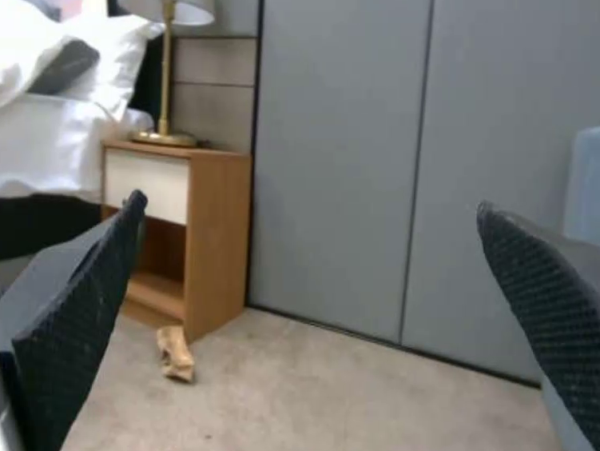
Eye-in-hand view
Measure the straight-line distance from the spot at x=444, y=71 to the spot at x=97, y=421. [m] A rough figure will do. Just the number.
1.14
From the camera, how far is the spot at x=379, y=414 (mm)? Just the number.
949
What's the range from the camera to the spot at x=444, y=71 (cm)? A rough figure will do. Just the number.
118
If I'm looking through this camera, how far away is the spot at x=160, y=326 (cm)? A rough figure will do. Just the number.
120
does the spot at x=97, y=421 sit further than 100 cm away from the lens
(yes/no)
no
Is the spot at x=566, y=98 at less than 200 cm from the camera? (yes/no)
yes
